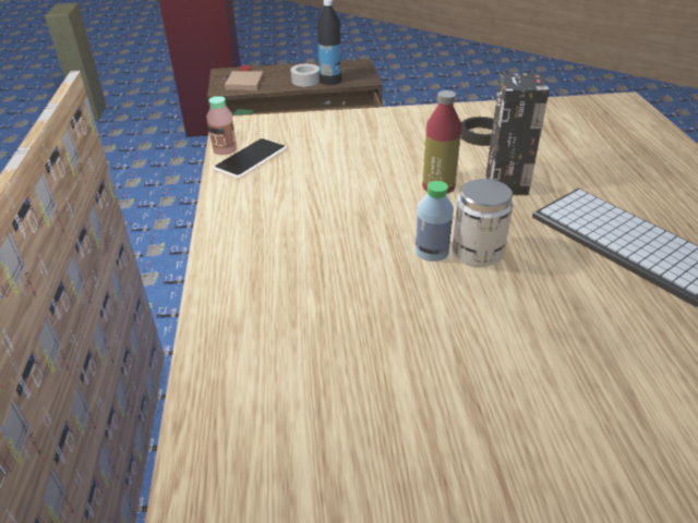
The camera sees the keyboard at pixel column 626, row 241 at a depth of 99.6 cm.
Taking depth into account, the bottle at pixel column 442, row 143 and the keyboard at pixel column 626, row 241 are 34.9 cm apart.
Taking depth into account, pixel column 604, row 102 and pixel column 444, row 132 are 61.1 cm apart.
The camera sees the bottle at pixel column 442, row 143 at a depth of 107.7 cm.
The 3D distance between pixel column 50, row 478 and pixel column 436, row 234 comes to 77.2 cm.
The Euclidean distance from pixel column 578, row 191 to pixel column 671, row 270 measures 24.4 cm.
